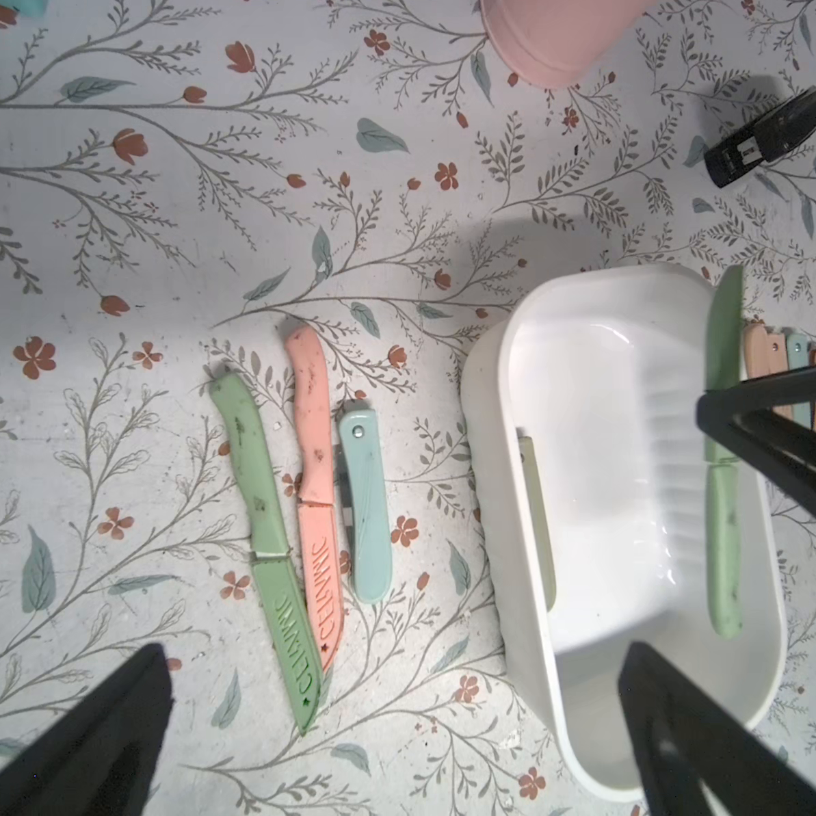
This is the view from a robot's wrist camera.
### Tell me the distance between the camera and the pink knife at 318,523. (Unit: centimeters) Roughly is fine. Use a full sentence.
Seen from the camera, the pink knife at 318,523 lies at a depth of 24 centimeters.

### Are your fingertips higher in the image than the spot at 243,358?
No.

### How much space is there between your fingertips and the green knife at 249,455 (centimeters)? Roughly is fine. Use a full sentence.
The gap between the jaw tips and the green knife at 249,455 is about 15 centimeters.

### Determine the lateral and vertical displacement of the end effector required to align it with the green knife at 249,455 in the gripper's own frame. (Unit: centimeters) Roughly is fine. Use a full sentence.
To center the green knife at 249,455 on the tool axis, the gripper moves 7 centimeters to the left and 3 centimeters down.

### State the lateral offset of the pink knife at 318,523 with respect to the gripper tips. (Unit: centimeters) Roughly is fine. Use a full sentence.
The horizontal offset in the image from the tool tip to the pink knife at 318,523 is 4 centimeters to the left.

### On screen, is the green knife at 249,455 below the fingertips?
No.

